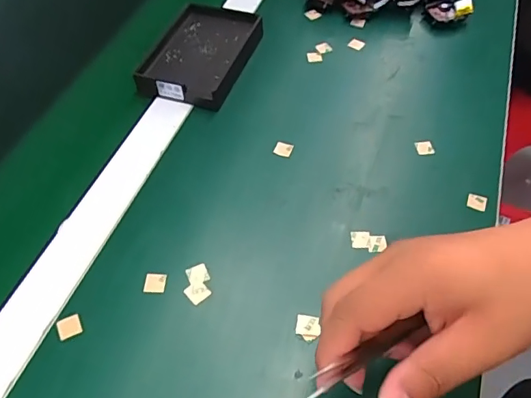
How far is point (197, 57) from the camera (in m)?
0.49
